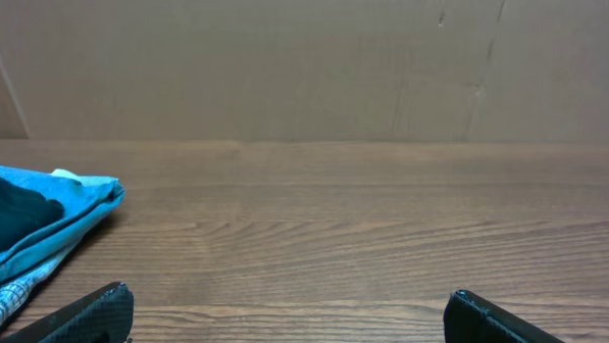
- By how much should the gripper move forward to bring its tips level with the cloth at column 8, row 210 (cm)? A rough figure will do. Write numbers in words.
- Eighteen centimetres.
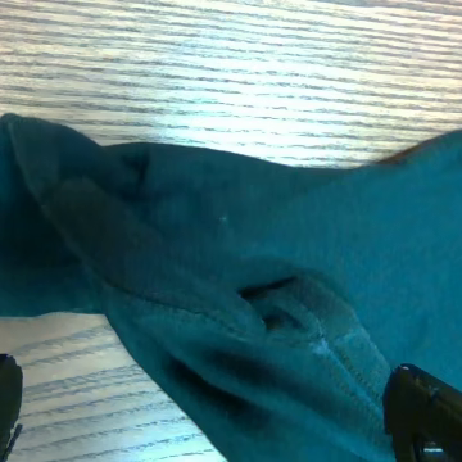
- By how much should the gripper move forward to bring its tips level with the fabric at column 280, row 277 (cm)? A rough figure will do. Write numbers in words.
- Seven centimetres.
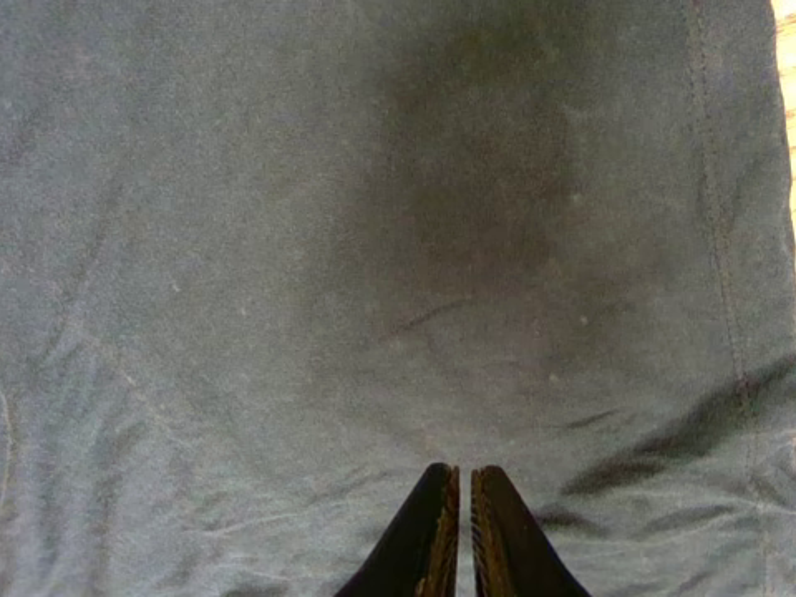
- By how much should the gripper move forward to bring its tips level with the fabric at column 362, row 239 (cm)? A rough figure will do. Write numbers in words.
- Eight centimetres.
